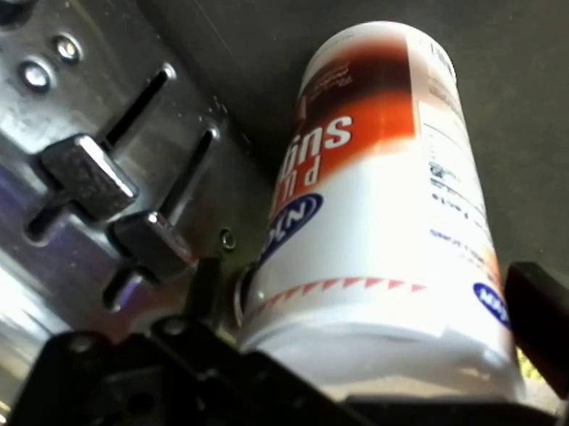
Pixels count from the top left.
Of the white can at (381, 205) and pixel (173, 170), the one farther from the camera is pixel (173, 170).
Of pixel (157, 197) and pixel (491, 98), the one farther from the camera is pixel (491, 98).
Of pixel (414, 276) and pixel (493, 175), the one farther from the camera is pixel (493, 175).
Of pixel (357, 141) and pixel (402, 410), the one farther from the camera is pixel (357, 141).
distance from pixel (173, 170) to the white can at (381, 205) is roughly 10 cm
Taking depth into account, pixel (157, 197) and pixel (414, 276) are 11 cm apart.
The distance from pixel (357, 141) to pixel (402, 410) is 10 cm.
The segment joining pixel (493, 175) and pixel (491, 98) has a length of 5 cm.
